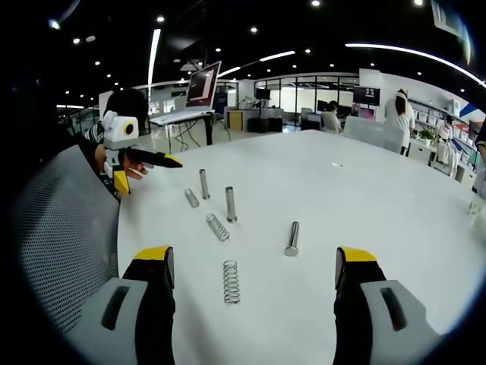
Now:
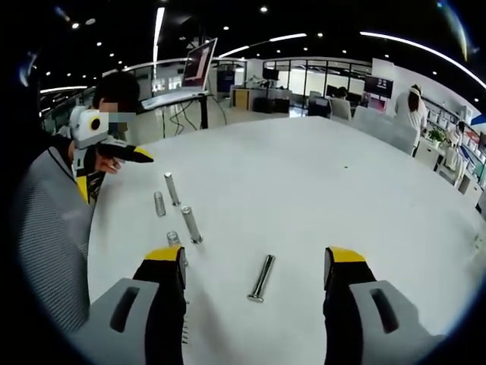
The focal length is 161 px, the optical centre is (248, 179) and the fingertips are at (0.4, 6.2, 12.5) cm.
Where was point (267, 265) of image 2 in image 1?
[295, 228]
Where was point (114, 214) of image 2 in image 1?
[143, 212]
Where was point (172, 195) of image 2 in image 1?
[204, 190]
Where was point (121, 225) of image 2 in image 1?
[155, 217]
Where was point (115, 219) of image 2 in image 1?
[145, 216]
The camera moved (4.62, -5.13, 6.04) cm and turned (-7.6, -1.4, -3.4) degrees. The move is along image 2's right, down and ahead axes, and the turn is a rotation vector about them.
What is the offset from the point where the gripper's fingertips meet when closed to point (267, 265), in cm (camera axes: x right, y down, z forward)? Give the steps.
In image 1: (295, 228)
Lens distortion: too large to triangulate
Depth by eye ≈ 16.1 cm
Right of the camera ≈ 2.1 cm
Down from the camera ≈ 9.6 cm
From the fingertips = (right, down, depth) - fingertips = (2.1, 9.6, 16.1) - (0.4, 6.2, 12.5) = (1.7, 3.4, 3.6) cm
Between the fingers? no
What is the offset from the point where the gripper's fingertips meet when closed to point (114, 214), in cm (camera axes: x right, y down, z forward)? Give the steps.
In image 1: (143, 212)
Lens distortion: too large to triangulate
Depth by eye ≈ 21.2 cm
Right of the camera ≈ -24.6 cm
Down from the camera ≈ 6.4 cm
From the fingertips = (right, down, depth) - fingertips = (-24.6, 6.4, 21.2) - (0.4, 6.2, 12.5) = (-25.0, 0.2, 8.7) cm
Between the fingers? no
